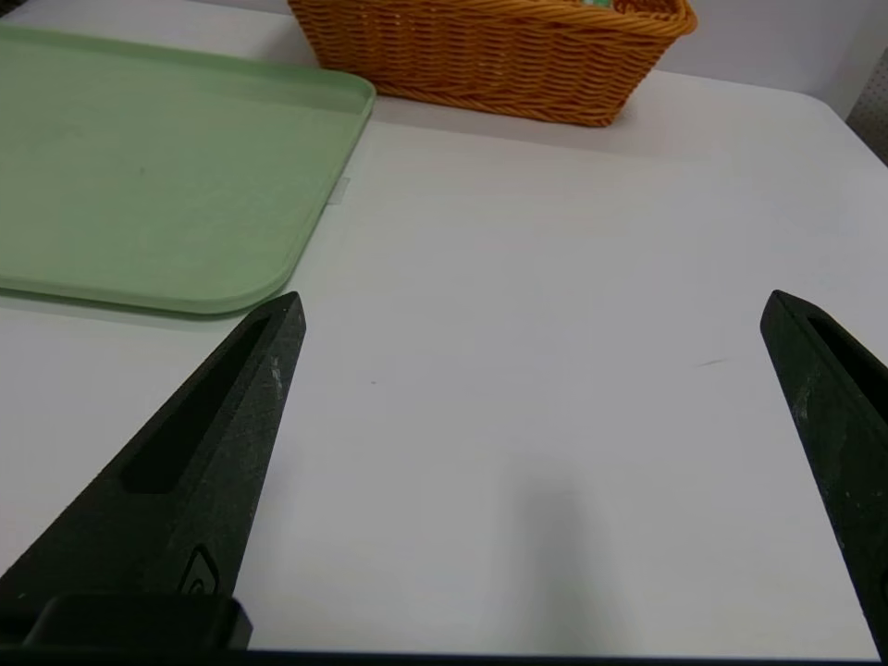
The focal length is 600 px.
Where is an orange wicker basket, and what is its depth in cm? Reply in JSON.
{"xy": [534, 58], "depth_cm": 40.8}
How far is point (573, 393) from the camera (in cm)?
25.0
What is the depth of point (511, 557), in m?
0.194
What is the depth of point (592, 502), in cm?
21.3
